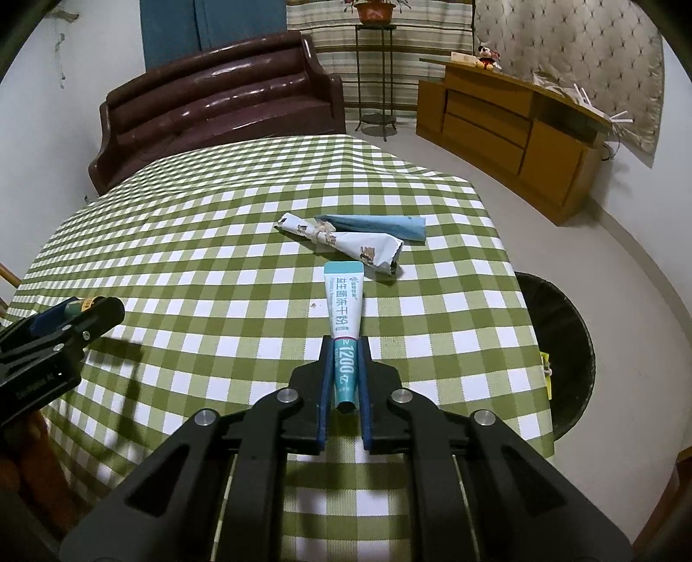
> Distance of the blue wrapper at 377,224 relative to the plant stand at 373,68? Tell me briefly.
Estimated: 211.5 cm.
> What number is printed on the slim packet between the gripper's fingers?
The number 1200 is printed on it.
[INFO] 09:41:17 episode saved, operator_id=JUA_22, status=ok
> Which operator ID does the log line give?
The operator ID in the log line is JUA_22.
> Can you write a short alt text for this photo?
A black robot gripper reaches over a slim packet on a table with a checked cloth, with a sofa and wooden cabinet in the background.
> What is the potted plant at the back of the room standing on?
The potted plant is on a tall, thin dark stand.
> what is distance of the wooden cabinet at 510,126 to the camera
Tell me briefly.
That's 108.8 cm.
